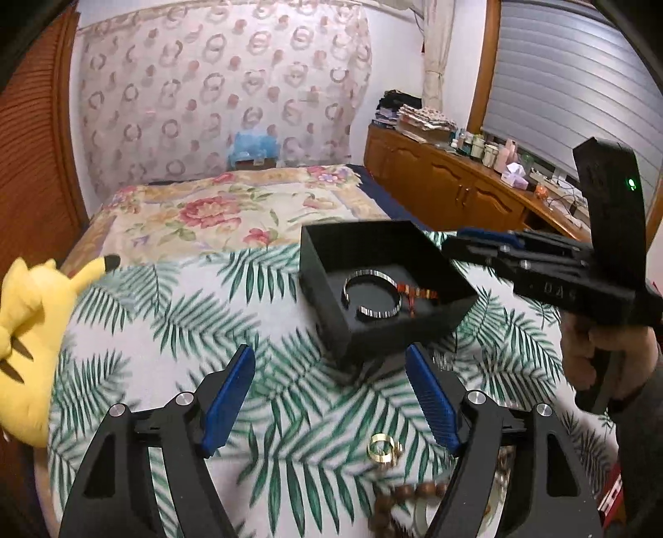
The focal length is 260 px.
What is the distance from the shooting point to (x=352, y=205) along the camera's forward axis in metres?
1.070

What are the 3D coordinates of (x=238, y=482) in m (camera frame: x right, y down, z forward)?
(-0.061, 0.132, 0.121)

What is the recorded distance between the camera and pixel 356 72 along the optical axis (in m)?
1.532

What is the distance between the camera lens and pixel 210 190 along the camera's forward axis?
1.060 meters

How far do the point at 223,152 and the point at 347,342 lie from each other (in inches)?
78.62

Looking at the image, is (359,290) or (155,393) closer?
(155,393)

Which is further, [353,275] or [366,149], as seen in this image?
[366,149]

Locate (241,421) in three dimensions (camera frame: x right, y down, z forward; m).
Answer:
(-0.064, 0.099, 0.155)

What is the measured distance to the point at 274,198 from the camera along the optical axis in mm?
1039

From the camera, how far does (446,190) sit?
138.6 cm

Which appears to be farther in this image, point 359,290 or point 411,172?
point 411,172

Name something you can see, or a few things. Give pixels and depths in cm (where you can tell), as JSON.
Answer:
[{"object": "silver cuff bracelet", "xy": [371, 292]}, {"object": "black open box", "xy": [331, 264], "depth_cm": 27.3}, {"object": "yellow plush toy", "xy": [28, 327]}, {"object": "red cord bracelet", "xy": [419, 294]}, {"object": "gold ring", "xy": [382, 449]}]

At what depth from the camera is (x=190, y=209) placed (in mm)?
923

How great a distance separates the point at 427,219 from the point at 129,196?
177.8 cm

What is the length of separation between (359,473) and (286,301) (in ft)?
0.547

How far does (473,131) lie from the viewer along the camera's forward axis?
56.75 inches

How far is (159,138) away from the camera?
133.0 cm

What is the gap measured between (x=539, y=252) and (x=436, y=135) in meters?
1.699
